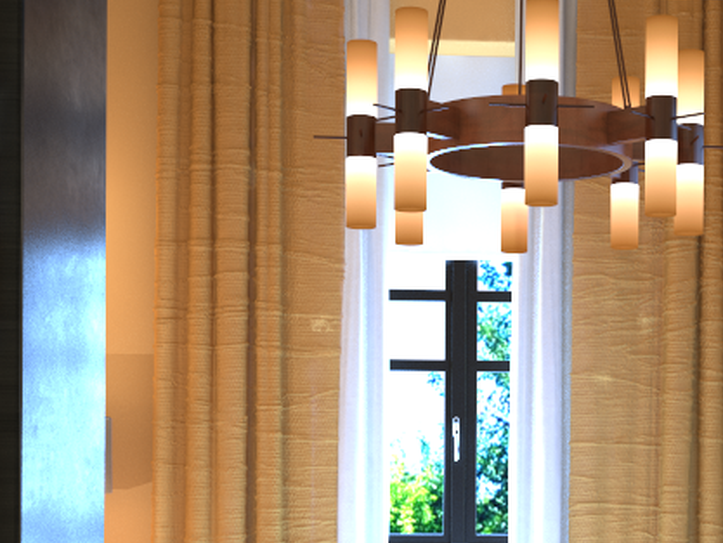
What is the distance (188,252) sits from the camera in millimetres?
6287

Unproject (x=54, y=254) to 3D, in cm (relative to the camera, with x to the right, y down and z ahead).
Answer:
(-44, -2, 233)

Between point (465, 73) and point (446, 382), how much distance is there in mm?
1321

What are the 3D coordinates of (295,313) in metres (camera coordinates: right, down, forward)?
(-0.26, 0.17, 6.23)

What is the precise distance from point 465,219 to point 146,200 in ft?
4.34

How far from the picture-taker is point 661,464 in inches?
241

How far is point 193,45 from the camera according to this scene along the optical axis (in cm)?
634

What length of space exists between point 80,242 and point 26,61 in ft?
1.33

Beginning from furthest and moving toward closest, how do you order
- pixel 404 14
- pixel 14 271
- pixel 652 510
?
pixel 652 510
pixel 404 14
pixel 14 271

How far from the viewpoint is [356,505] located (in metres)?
6.13

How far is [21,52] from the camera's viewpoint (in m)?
2.17

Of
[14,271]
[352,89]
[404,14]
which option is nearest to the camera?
[14,271]

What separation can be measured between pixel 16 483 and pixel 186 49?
443 cm

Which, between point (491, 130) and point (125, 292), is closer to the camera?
point (491, 130)

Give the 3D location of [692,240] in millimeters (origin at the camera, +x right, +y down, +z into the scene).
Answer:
(1333, -132, 6157)

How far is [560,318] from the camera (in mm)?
6226

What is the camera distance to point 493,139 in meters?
4.24

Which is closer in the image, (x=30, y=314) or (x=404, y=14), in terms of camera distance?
(x=30, y=314)

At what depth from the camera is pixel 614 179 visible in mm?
4829

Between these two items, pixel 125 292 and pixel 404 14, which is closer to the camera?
pixel 404 14

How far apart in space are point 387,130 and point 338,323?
182 centimetres

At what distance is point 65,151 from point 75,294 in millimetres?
220

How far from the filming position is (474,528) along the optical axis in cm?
652
